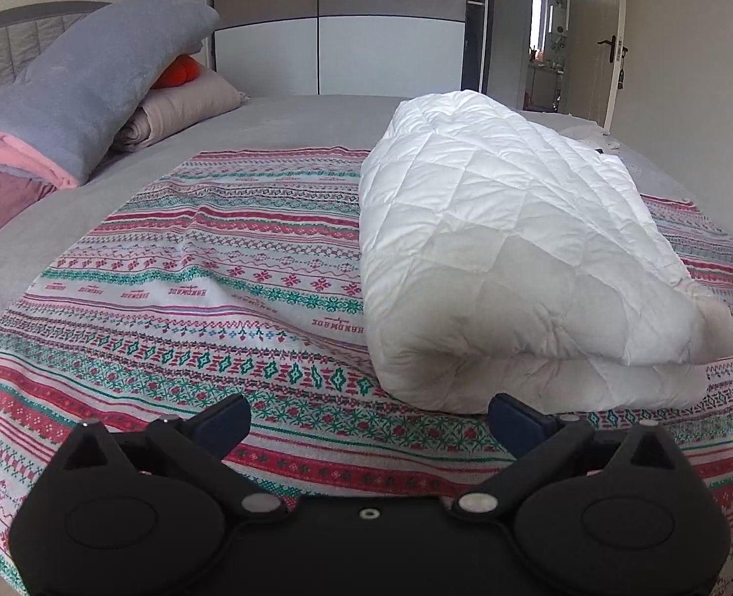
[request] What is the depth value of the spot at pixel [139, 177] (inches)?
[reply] 24.0 in
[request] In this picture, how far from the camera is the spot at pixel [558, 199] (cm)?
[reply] 21.4 cm
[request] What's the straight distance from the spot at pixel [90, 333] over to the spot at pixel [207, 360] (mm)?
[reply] 133 mm
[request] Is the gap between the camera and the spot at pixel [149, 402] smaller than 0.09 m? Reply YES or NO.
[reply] NO
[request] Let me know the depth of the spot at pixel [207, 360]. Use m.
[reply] 0.234 m
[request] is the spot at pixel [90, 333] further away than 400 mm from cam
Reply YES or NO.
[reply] NO
